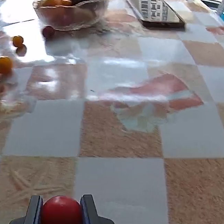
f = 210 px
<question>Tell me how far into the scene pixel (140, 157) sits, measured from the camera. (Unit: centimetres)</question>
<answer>16</answer>
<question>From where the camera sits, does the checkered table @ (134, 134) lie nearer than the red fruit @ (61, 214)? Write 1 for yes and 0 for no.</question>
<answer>0</answer>
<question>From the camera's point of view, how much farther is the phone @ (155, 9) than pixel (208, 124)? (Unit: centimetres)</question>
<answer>17</answer>
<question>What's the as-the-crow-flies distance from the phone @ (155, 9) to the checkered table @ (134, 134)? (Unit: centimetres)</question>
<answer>27</answer>
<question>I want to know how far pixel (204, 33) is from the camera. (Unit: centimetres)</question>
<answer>31</answer>
